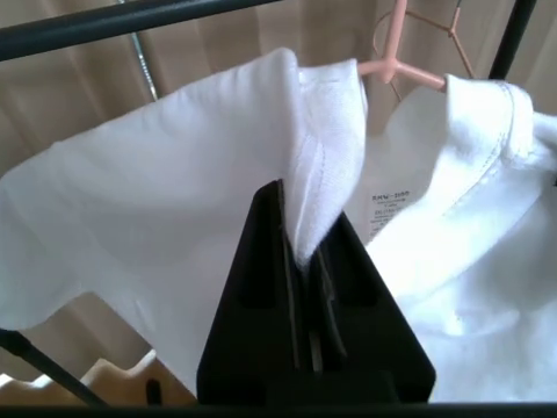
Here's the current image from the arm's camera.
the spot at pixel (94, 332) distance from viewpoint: 105.6 cm.
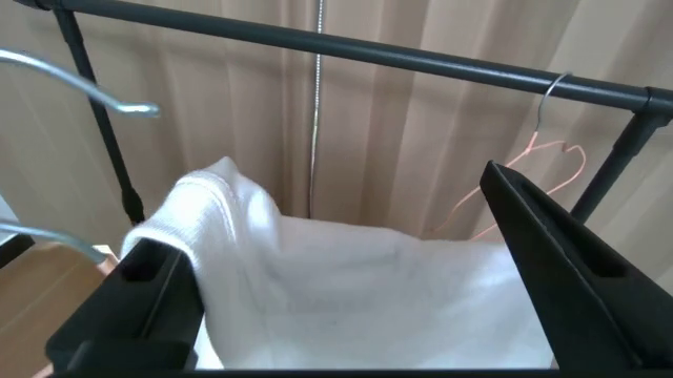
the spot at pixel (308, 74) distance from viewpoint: 65.3 cm.
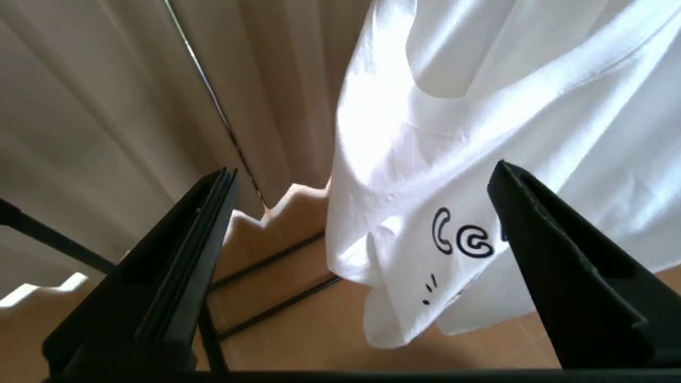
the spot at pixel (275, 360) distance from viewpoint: 100.3 cm.
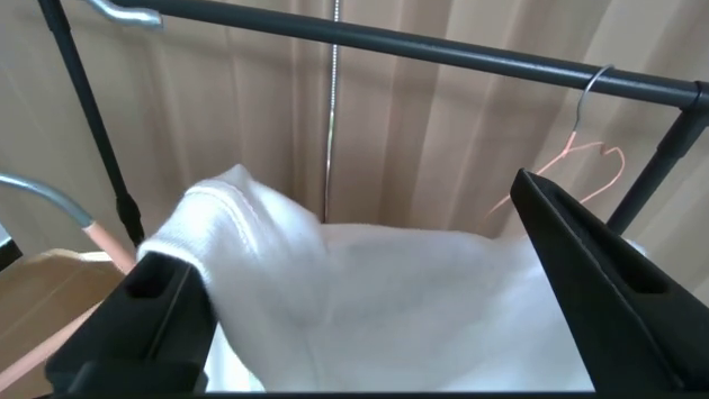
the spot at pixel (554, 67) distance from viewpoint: 32.9 cm.
